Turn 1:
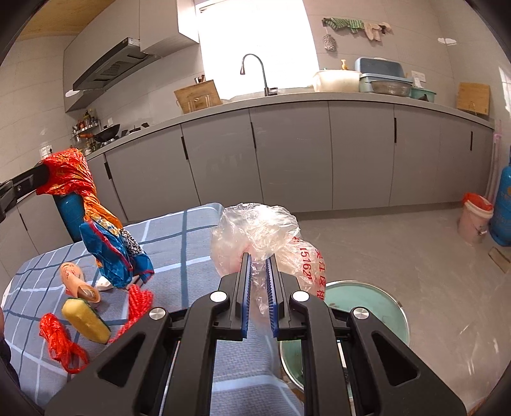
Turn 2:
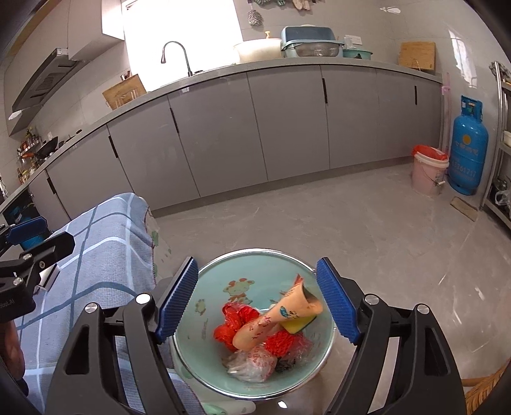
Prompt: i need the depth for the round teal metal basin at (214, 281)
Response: 305 millimetres, roughly.

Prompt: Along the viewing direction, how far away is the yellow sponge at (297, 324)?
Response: 268 millimetres.

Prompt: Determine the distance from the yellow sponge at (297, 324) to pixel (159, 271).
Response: They're about 370 millimetres apart.

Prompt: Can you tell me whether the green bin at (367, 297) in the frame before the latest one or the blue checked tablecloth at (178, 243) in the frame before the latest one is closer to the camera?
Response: The green bin, it seems.

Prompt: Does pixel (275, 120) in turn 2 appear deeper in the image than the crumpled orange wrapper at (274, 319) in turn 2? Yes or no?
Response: Yes

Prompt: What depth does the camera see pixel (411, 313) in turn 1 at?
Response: About 531 millimetres from the camera.

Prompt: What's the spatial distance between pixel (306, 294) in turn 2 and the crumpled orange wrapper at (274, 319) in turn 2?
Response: Straight line: 55 millimetres.

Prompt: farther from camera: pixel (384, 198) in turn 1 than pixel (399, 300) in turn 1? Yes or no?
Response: Yes

